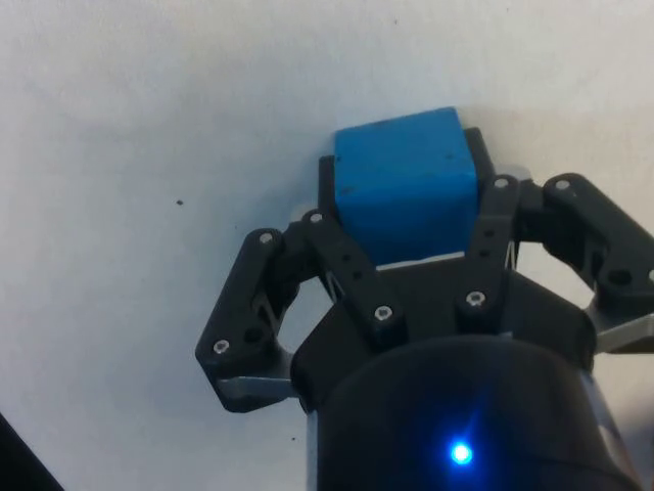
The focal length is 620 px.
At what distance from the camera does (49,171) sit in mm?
277

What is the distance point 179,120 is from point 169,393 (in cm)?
18.2

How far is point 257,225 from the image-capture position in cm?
29.1

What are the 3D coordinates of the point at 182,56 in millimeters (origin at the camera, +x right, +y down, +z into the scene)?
(-56, -77, 241)

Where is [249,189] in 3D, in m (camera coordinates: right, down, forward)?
(-0.035, -0.030, 0.278)

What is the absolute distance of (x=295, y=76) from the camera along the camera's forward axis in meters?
0.244

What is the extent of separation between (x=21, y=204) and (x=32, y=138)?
37 mm

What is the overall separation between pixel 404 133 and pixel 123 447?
28.8 cm

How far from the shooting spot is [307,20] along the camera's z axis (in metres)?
0.230

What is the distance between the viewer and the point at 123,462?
42.1cm

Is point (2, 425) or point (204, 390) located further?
point (2, 425)

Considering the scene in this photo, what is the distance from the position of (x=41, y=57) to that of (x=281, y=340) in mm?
177

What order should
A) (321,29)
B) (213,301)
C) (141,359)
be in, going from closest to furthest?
(321,29) → (213,301) → (141,359)

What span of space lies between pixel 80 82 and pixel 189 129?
4.5cm

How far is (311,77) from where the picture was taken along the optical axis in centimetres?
24.4

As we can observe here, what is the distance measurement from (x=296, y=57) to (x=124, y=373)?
21.7cm

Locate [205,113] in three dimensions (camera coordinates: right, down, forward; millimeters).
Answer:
(-50, -59, 255)

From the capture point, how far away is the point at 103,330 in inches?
13.38

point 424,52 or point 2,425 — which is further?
point 2,425

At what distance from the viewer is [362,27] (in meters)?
0.231

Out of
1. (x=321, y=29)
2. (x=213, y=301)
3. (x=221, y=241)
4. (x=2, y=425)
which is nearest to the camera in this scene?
(x=321, y=29)

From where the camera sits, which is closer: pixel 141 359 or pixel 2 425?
pixel 141 359

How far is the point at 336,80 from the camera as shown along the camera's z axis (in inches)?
9.60
